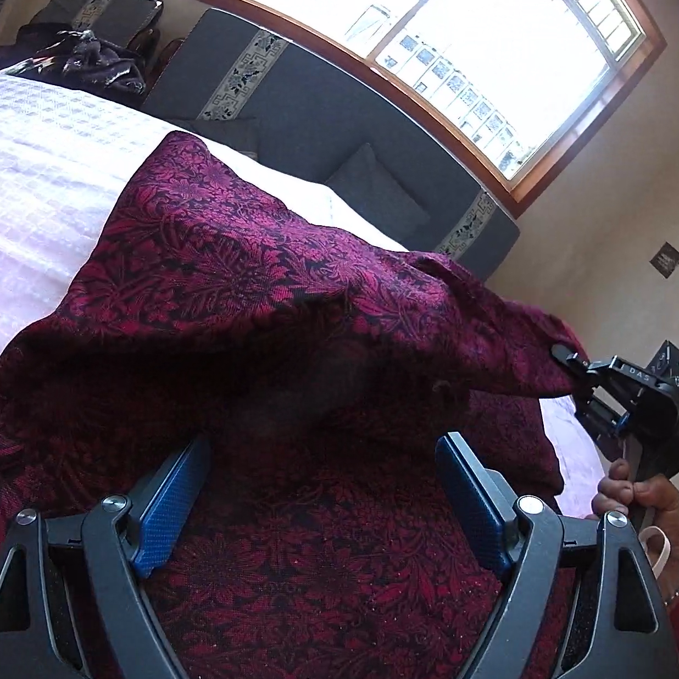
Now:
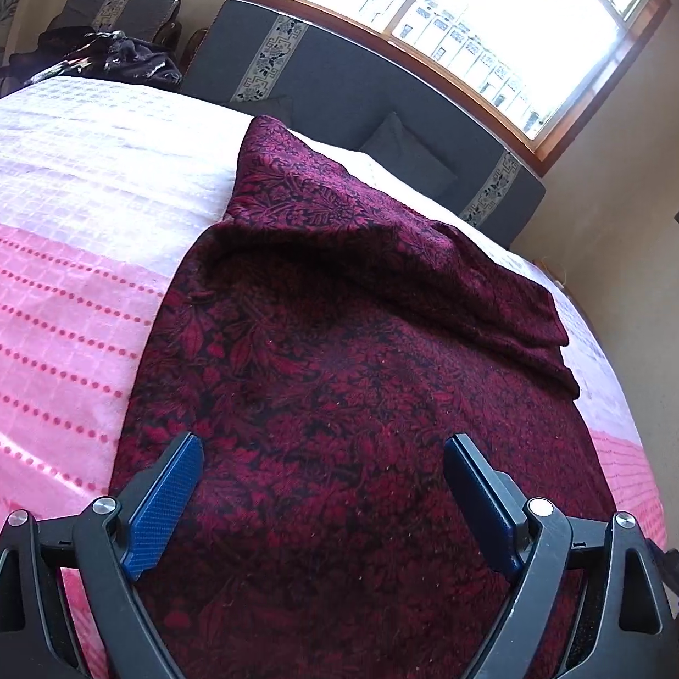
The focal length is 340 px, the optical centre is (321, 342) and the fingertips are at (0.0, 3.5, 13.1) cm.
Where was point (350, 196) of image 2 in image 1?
[270, 248]
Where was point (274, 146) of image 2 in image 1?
[172, 173]
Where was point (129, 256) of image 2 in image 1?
out of view
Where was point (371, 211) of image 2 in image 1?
[306, 270]
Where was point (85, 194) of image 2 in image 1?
out of view
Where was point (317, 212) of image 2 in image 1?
[198, 290]
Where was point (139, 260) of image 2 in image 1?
out of view
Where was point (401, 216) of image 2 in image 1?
[364, 263]
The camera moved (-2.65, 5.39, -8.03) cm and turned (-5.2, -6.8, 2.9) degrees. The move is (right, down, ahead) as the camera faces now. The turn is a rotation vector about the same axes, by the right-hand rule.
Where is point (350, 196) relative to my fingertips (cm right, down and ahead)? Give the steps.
In image 1: (270, 248)
Lens distortion: small
Corrected for the turn = (270, 248) rotated by (5.2, 6.8, -2.9) degrees = (304, 217)
Parallax in x = 304 - 350 = -46 px
Pixels from centre = 304 - 321 = -17 px
Depth = (focal length * move right - pixels from centre * move ahead) / parallax = (340 * (-2.65) - (-17) * (-8.03)) / (-46) = (-901 - 136.51) / (-46) = -1037.51 / (-46) = 22.6 cm
Right of the camera ~ 2.1 cm
Down from the camera ~ -10.4 cm
From the fingertips = (right, down, depth) - fingertips = (2.1, -10.4, 22.6) - (0.0, 3.5, 13.1) = (2.1, -13.9, 9.5) cm
Between the fingers? no
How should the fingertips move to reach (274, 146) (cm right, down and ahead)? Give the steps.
In image 1: (172, 173)
Lens distortion: too large to triangulate
Estimated depth ~ 23.6 cm
Right of the camera ~ -3.8 cm
Down from the camera ~ -15.7 cm
From the fingertips = (right, down, depth) - fingertips = (-3.8, -15.7, 23.6) - (0.0, 3.5, 13.1) = (-3.8, -19.2, 10.5) cm
Between the fingers? no
